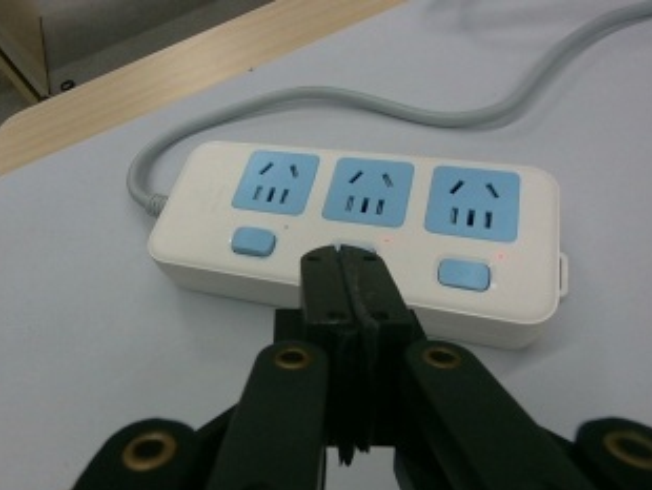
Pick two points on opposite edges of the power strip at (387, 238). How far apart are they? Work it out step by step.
Actual span ≈ 16.5 cm
Endpoints: (166, 207), (564, 264)
Apparent span = √((564 - 166)² + (264 - 207)²) = 402 px
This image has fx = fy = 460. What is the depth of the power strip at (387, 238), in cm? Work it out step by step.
Distance from the camera = focal length × actual span / apparent span = 460 × 16.5 / 402 = 18.9 cm
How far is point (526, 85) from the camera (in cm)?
23.2
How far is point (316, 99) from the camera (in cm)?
27.2
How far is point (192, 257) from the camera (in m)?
0.194
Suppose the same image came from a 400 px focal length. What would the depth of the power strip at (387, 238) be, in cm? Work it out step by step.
Distance from the camera = focal length × actual span / apparent span = 400 × 16.5 / 402 = 16.4 cm
